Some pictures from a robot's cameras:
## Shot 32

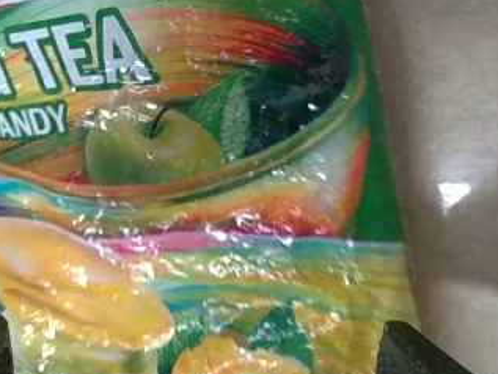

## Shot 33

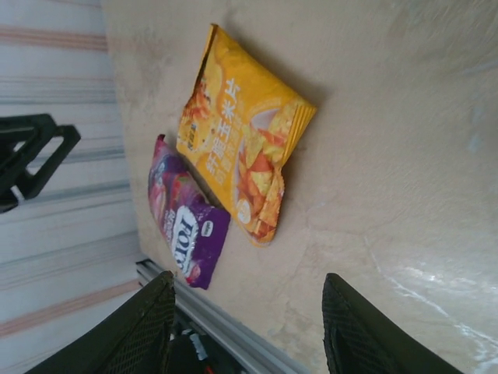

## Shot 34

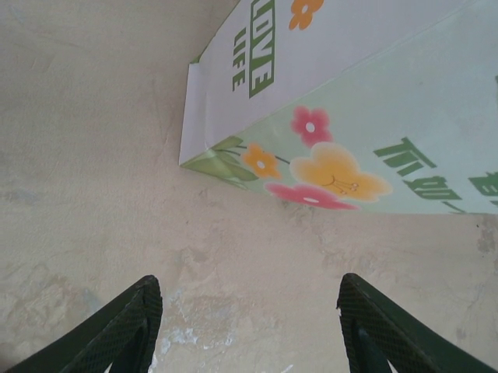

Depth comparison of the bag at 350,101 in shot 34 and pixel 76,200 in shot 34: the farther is pixel 76,200 in shot 34.
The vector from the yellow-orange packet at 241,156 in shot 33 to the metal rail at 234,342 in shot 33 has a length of 233 mm.
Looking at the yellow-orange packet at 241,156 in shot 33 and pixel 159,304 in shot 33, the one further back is the yellow-orange packet at 241,156 in shot 33.
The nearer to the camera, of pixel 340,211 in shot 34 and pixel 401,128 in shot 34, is pixel 401,128 in shot 34.
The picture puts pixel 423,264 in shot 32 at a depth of 109 mm.
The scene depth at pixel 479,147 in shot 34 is 112 mm.
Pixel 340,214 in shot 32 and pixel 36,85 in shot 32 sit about 53 mm from each other.
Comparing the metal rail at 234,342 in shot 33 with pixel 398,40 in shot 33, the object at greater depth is the metal rail at 234,342 in shot 33.
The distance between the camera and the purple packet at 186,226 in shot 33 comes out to 331 mm.
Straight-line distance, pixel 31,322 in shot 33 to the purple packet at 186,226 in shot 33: 481 mm.
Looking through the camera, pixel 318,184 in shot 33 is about 207 mm away.
